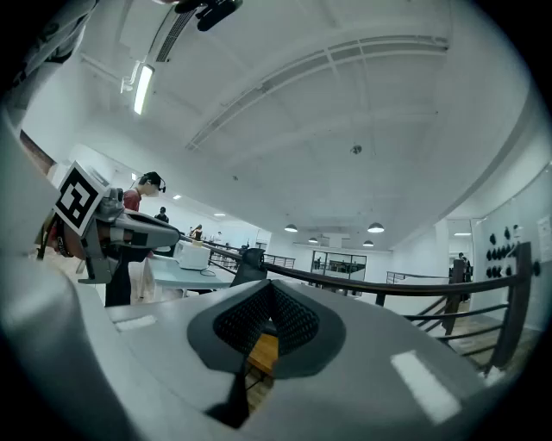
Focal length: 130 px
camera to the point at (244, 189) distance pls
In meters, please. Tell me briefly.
4.28 meters, roughly.

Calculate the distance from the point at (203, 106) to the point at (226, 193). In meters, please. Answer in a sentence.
I'd say 2.54 meters.

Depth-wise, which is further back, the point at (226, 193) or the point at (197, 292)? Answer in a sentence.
The point at (226, 193) sits farther back.

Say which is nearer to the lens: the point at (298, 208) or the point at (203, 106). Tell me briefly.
the point at (203, 106)

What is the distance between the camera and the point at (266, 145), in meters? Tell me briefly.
About 2.89 meters.

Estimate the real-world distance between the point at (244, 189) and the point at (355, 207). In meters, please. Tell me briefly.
roughly 3.76 meters

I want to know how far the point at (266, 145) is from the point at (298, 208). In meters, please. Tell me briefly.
Somewhere around 2.79 meters.

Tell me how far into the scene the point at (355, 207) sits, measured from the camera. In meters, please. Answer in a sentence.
That's 3.90 meters.

